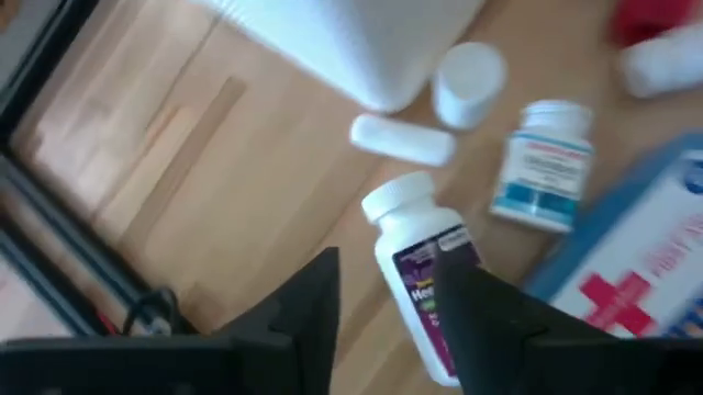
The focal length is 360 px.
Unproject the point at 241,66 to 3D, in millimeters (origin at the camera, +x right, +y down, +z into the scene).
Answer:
(-104, -123, 325)

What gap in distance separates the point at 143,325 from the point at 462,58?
32.7 centimetres

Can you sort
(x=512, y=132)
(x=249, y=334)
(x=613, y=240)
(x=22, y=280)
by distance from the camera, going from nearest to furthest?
(x=249, y=334) < (x=613, y=240) < (x=512, y=132) < (x=22, y=280)

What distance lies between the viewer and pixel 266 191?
30.9cm

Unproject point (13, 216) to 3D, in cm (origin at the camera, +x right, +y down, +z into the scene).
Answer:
(-35.2, 1.6, 36.4)

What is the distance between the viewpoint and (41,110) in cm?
37.4

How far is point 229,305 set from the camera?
1.010 ft

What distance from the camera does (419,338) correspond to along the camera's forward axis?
21.7 centimetres

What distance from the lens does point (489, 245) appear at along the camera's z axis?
26.7cm

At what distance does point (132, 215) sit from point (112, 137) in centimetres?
8.3

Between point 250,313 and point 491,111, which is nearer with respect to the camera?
point 250,313

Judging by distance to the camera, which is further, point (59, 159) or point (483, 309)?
point (59, 159)

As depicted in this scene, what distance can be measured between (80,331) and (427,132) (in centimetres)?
36.1

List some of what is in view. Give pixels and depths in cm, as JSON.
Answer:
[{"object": "small white cup", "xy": [470, 81], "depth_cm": 21.3}, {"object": "purple-labelled pill bottle", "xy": [423, 273], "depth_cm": 21.3}, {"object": "blue-labelled bottle", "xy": [540, 165], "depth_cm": 22.8}]

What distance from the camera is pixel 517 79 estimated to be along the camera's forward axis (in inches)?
10.70

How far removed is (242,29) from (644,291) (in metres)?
0.367

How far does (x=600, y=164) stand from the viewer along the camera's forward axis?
0.255m

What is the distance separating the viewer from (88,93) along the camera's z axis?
36.1cm
